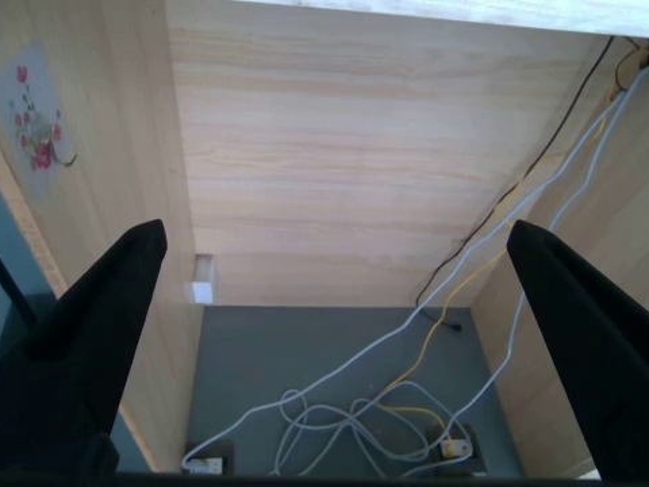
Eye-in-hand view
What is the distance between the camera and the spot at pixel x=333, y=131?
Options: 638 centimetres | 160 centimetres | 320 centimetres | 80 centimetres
80 centimetres
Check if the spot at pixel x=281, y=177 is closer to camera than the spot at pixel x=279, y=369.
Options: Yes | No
Yes
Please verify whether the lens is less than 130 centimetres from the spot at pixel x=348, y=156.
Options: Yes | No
Yes
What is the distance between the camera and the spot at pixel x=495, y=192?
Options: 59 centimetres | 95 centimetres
95 centimetres
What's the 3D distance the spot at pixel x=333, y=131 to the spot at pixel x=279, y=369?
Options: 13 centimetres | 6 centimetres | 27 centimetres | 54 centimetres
54 centimetres
